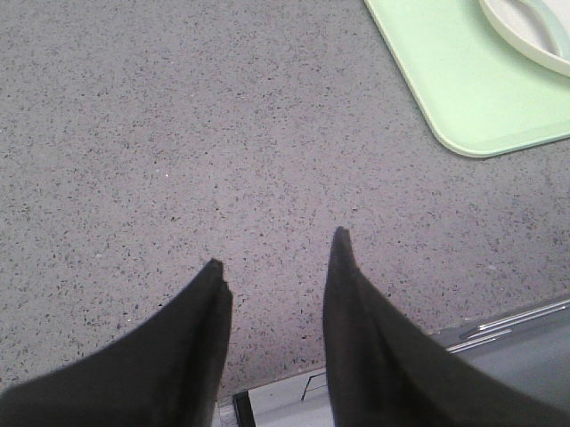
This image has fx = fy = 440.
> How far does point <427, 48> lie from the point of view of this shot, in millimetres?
398mm
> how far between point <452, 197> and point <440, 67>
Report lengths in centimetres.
12.9cm
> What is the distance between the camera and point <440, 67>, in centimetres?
38.7cm
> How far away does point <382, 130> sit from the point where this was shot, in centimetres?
35.9cm
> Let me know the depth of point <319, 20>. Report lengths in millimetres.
421mm
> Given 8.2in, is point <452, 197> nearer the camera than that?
nope
